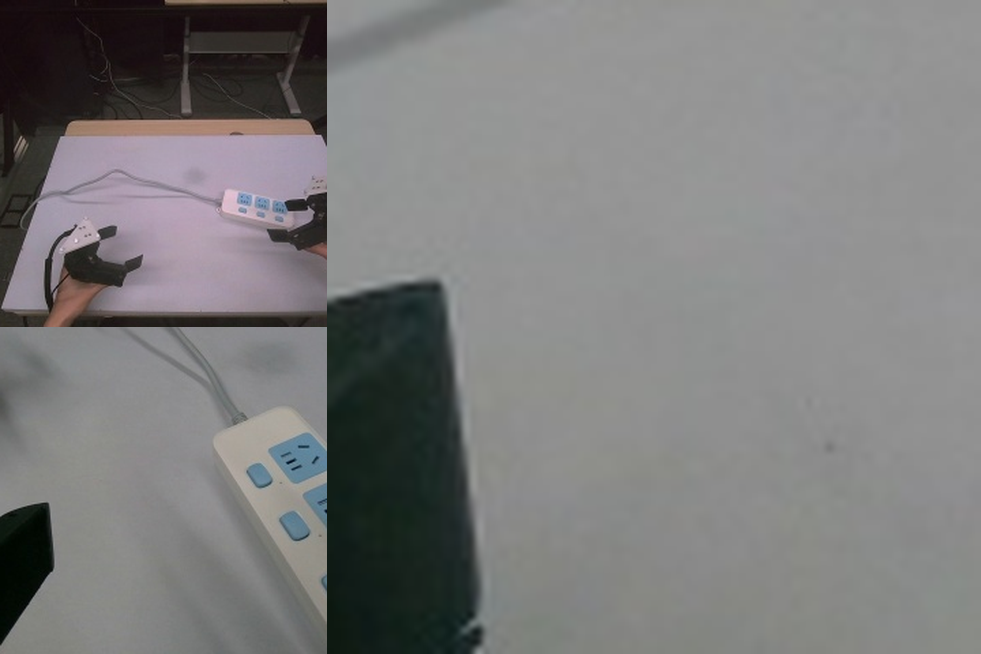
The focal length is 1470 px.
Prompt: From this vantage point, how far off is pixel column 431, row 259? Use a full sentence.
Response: The distance between the lens and pixel column 431, row 259 is 226 millimeters.

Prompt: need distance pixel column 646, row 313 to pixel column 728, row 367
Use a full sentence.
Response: The direct distance between pixel column 646, row 313 and pixel column 728, row 367 works out to 15 millimeters.

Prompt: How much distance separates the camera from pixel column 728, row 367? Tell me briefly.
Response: The scene depth at pixel column 728, row 367 is 211 millimeters.

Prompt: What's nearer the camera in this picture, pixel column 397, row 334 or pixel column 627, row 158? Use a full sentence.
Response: Of pixel column 397, row 334 and pixel column 627, row 158, the lower depth value goes to pixel column 397, row 334.

